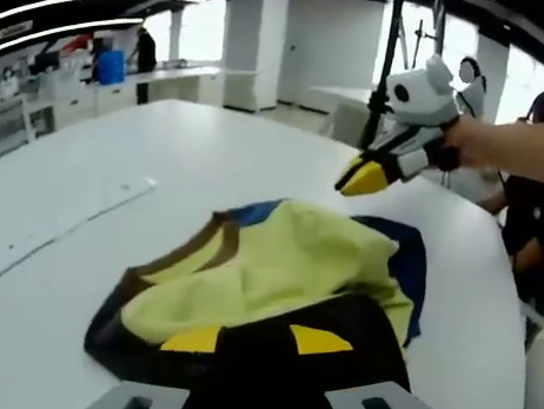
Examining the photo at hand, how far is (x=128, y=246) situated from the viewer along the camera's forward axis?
230 millimetres

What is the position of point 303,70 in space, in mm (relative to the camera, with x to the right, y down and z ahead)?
(601, -2471, 4110)

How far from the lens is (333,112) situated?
2020 millimetres

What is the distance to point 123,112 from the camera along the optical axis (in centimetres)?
72.2

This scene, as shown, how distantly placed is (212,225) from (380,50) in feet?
14.621

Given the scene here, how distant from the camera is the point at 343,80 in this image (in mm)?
3885

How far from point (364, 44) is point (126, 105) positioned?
373.4cm

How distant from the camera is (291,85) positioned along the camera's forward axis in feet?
14.296

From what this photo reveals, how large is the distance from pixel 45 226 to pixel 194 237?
219mm

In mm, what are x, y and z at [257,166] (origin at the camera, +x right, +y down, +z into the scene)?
(-25, -64, 423)

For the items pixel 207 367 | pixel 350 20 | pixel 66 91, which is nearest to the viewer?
pixel 207 367

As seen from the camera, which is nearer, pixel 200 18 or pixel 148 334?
pixel 148 334

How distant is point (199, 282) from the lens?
6.43 inches

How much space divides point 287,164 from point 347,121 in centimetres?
175.8

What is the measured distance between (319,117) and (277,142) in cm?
403.5

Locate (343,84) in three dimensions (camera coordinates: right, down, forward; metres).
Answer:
(1.264, -2.112, 3.910)

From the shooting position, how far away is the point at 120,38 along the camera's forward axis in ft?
12.346

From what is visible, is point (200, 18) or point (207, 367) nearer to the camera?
point (207, 367)

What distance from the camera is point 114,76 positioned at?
5.759ft

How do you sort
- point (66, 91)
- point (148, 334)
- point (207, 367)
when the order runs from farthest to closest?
point (66, 91), point (148, 334), point (207, 367)

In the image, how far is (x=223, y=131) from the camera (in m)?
0.570

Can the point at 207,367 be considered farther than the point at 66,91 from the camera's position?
No

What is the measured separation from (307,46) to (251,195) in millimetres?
4584
